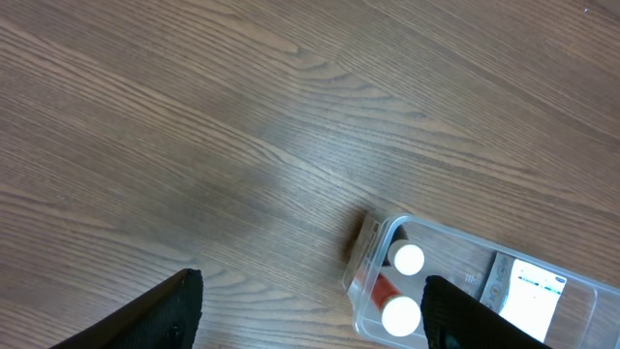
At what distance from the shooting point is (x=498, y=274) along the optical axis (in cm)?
44.0

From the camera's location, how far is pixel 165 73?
36.0 cm

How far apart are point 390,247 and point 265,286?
0.565ft

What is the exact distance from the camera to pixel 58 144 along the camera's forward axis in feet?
1.137

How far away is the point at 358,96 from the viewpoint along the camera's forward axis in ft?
1.309

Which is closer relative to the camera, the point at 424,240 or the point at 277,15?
the point at 277,15

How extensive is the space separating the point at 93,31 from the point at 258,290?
0.354 m

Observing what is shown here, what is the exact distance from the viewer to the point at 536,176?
0.447m

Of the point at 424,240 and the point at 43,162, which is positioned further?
the point at 424,240

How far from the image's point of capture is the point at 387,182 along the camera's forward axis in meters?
0.411

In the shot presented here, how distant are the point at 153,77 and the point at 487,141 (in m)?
0.435

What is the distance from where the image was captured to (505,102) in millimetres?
432

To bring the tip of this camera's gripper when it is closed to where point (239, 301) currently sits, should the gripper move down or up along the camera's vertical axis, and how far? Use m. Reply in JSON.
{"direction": "down", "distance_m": 0.121}

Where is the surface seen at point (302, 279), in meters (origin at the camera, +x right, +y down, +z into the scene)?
(-0.011, 0.132, 0.399)

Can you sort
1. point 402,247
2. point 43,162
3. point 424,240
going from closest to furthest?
point 402,247, point 43,162, point 424,240

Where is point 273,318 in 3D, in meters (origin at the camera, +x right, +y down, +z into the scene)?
(-0.048, 0.181, 0.396)

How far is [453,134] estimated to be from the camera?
0.423 meters

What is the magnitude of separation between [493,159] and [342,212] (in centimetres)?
22.7

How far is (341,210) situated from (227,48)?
24.0cm

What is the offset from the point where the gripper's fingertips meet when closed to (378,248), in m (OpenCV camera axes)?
(0.067, 0.039, 0.217)

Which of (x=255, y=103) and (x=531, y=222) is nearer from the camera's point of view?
(x=255, y=103)

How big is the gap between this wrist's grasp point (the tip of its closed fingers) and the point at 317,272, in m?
0.320

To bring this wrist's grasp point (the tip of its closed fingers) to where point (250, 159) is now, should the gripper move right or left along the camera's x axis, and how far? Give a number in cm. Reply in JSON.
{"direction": "left", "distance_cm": 7.3}

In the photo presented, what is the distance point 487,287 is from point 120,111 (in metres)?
0.528

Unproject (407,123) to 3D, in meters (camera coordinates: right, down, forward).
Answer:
(0.125, -0.068, 0.411)

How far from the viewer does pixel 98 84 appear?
35.0cm

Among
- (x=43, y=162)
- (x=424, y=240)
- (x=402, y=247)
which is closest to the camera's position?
(x=402, y=247)
